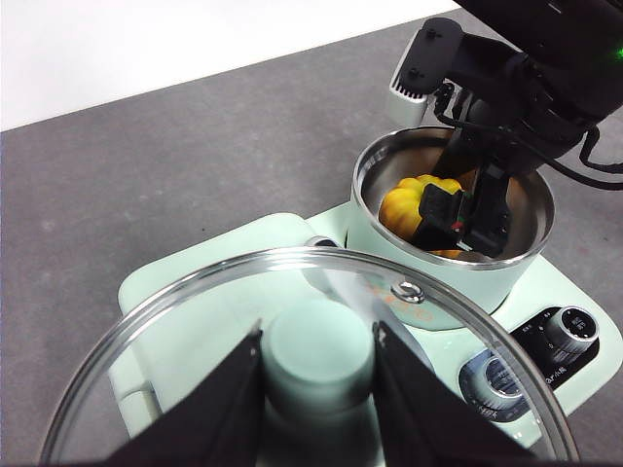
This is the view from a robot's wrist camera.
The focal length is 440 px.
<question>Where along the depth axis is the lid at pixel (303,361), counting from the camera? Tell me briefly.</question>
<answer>Roughly 10.3cm.</answer>
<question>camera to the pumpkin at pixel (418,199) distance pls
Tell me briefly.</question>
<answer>I'd say 36.1cm.</answer>
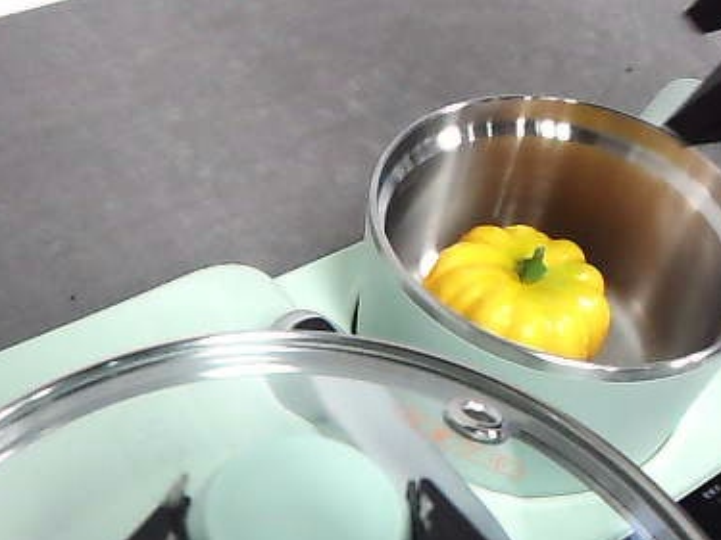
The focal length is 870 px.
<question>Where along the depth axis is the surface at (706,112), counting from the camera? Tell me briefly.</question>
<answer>Roughly 24.3cm.</answer>
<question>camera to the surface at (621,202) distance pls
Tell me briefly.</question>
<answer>I'd say 41.7cm.</answer>
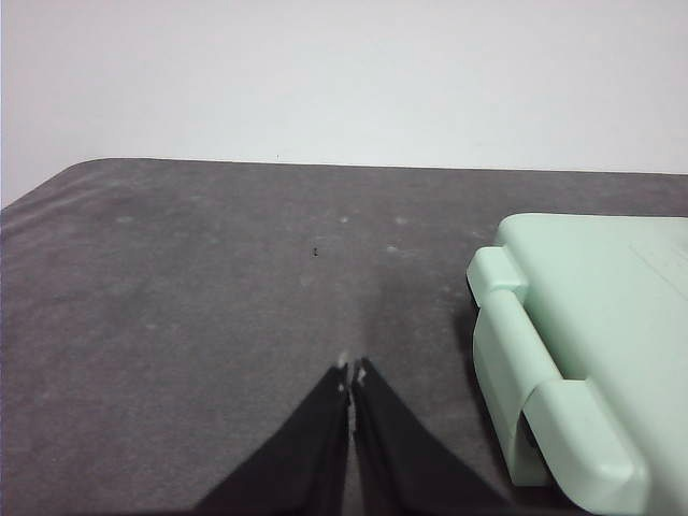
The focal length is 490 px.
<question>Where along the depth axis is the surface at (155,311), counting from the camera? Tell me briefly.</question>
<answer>Roughly 37.9cm.</answer>
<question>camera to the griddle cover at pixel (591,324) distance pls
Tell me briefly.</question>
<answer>I'd say 23.0cm.</answer>
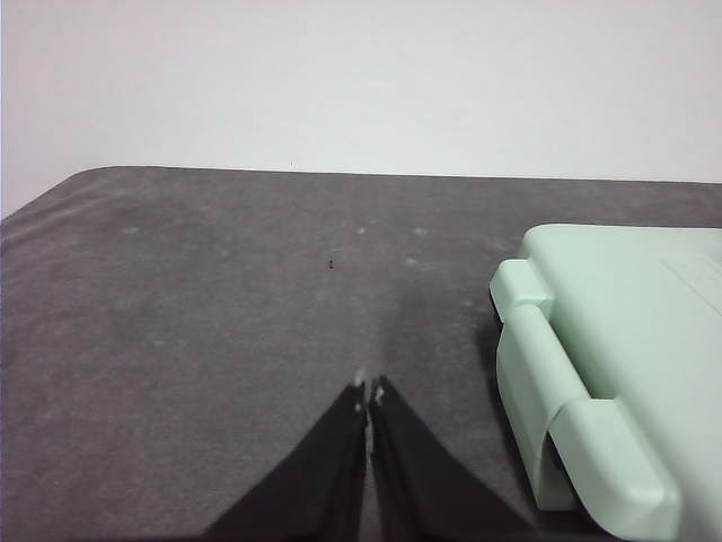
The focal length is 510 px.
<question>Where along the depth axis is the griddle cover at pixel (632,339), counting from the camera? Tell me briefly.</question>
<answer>Roughly 23.1cm.</answer>
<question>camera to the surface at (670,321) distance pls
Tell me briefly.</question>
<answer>I'd say 24.4cm.</answer>
